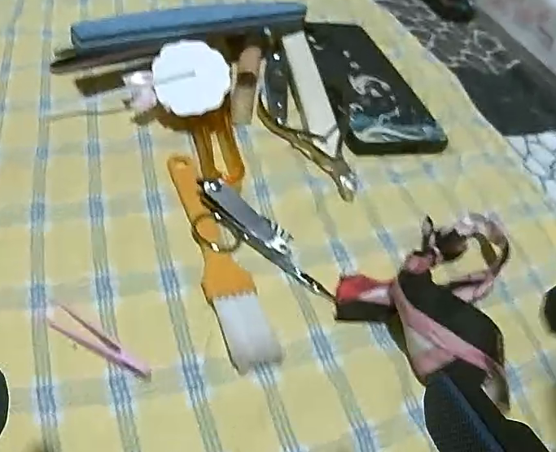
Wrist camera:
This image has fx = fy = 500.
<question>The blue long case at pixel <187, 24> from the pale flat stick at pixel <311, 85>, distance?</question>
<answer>88 millimeters</answer>
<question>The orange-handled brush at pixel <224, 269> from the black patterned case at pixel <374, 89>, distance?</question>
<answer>188 millimeters</answer>
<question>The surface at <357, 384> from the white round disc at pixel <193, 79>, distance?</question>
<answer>184 millimeters</answer>
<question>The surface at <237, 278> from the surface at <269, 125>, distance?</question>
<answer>112 millimeters</answer>
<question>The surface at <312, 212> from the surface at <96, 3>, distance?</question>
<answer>255 millimeters</answer>
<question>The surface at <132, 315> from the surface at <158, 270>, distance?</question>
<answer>25 millimeters</answer>
